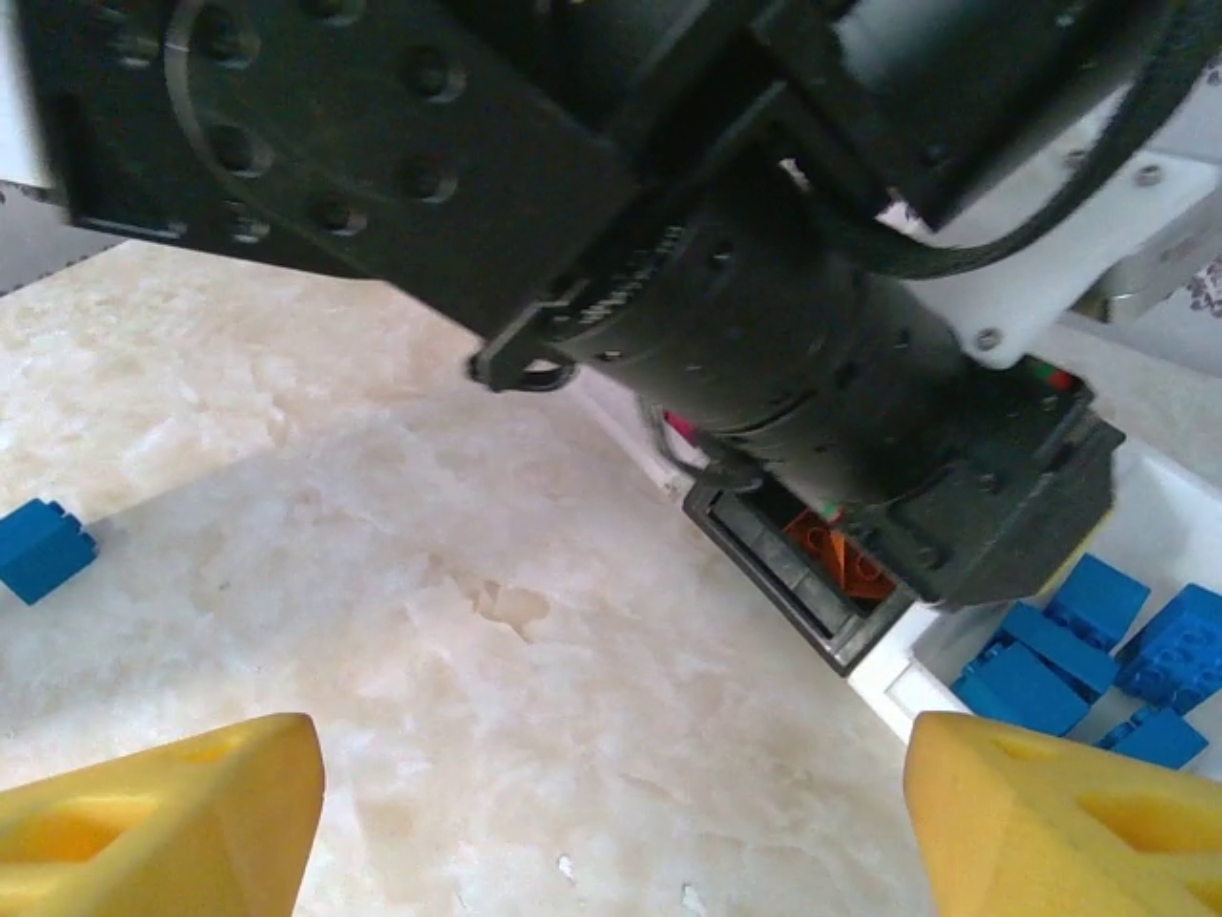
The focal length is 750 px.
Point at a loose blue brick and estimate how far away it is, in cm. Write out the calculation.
Position in the image: (39, 545)
Edges: (12, 512), (63, 581)
Size in the image = √((63 − 12)² + (581 − 512)²) = 86 px
Real size ≈ 4.4 cm
Distance = focal length × real size ÷ size in the image = 750 × 4.4 ÷ 86 = 38.4 cm
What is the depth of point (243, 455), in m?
0.464
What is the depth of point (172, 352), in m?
0.537
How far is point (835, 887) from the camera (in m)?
0.298
